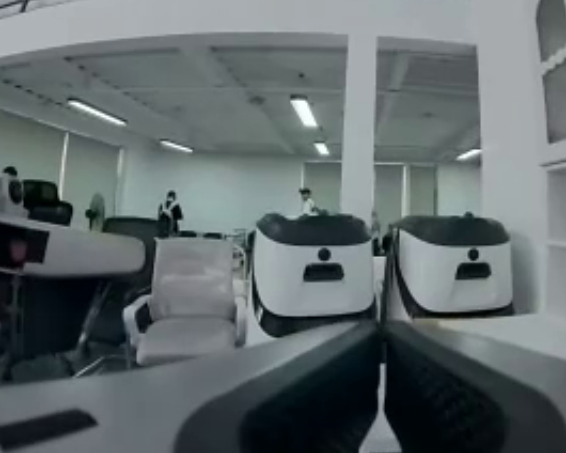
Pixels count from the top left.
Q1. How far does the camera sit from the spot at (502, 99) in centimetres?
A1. 146

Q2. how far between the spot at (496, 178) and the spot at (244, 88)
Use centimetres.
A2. 304

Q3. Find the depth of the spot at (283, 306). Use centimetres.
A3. 135

